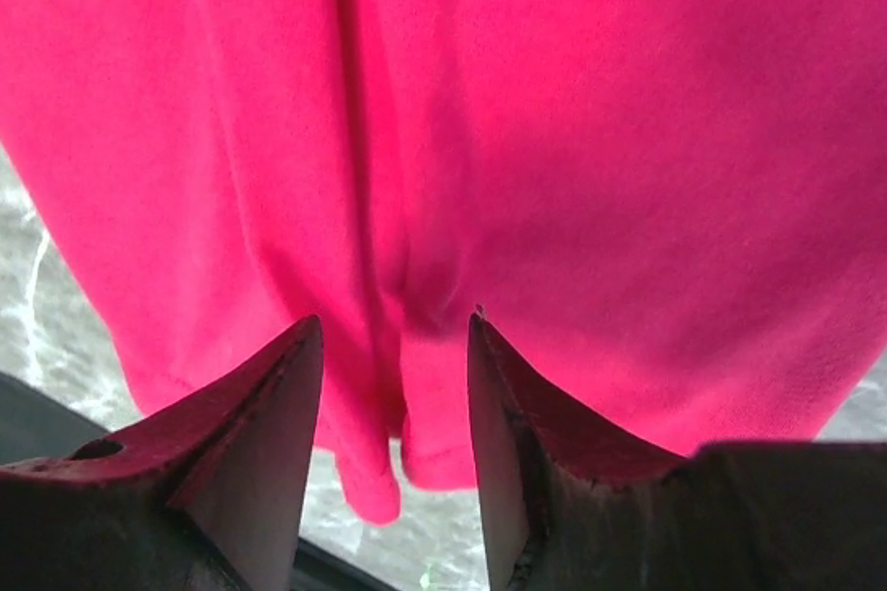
Query: In order to align with the red fabric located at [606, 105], should the arm translate left or right?
Result: right
Query: Range to the red fabric? Use centimeters.
Result: 11.5cm
